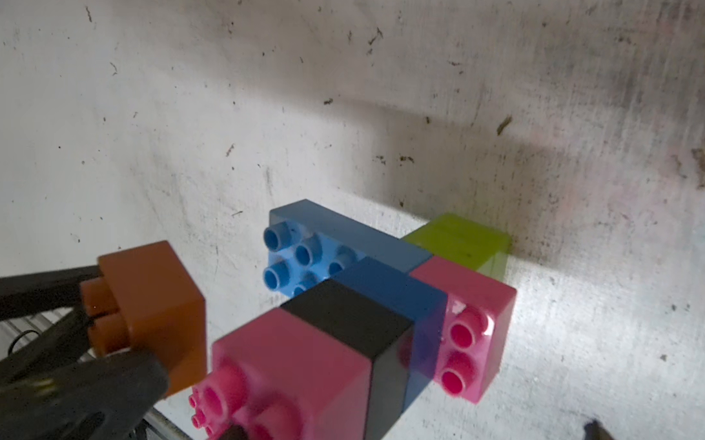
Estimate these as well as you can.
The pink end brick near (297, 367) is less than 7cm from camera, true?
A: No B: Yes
A
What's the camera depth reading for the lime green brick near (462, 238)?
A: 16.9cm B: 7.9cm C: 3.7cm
A
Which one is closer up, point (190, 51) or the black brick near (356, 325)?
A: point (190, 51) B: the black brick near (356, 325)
B
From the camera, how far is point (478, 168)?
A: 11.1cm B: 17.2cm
B
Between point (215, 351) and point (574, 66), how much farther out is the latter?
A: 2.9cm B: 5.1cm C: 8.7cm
A
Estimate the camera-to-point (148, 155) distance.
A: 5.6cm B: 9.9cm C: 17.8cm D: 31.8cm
D
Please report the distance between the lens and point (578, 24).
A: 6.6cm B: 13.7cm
B
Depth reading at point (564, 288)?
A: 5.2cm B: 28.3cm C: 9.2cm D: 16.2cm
D
